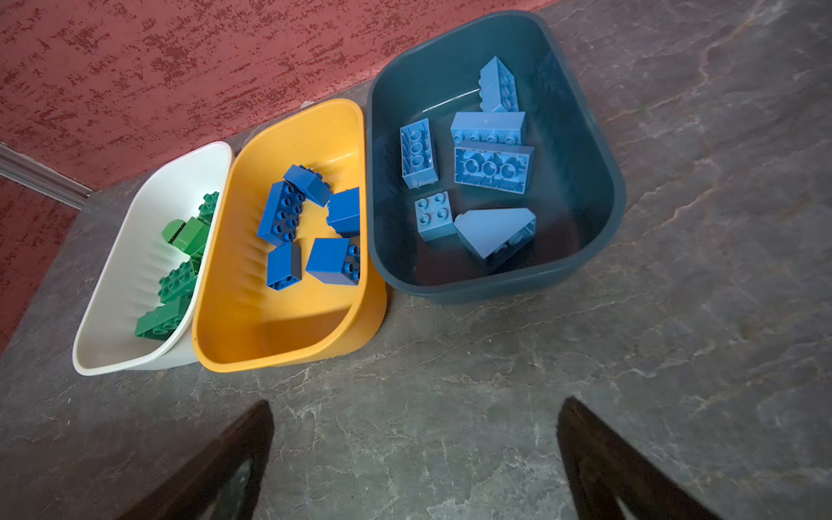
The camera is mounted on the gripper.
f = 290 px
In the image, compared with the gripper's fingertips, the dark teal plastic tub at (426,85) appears higher.
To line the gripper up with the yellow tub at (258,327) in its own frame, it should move 15 cm to the left and 11 cm down.
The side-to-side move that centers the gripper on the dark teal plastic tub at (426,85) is 2 cm to the right.
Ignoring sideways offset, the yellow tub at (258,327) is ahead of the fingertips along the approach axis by 17 cm.
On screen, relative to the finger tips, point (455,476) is lower.
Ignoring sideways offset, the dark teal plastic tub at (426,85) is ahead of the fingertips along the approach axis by 29 cm.
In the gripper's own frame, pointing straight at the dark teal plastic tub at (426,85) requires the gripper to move up.
